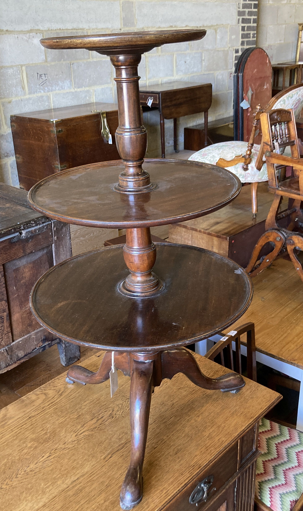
Q: Is the gap between the camera and the turned wooden column at (131, 126) smaller than 1 meter? Return a boolean.
A: False
Q: How far into the scene is the tripod base, counting from the camera in meters?
A: 1.86 meters.
Q: Measure how far the white label tag at (113, 377) and the bottom circular tier at (141, 320) are from each other. (Unit: meters)
A: 0.24 meters.
Q: Find the distance between the white label tag at (113, 377) and the camera. (Unit: meters)
A: 1.96 meters.
Q: What's the depth to the bottom circular tier at (141, 320) in meters?
A: 1.81 meters.
Q: Give me the depth of pixel (17, 304). (Unit: meters)
A: 2.56 meters.
Q: How far does the camera sit from pixel (232, 432) in meters?
A: 2.01 meters.
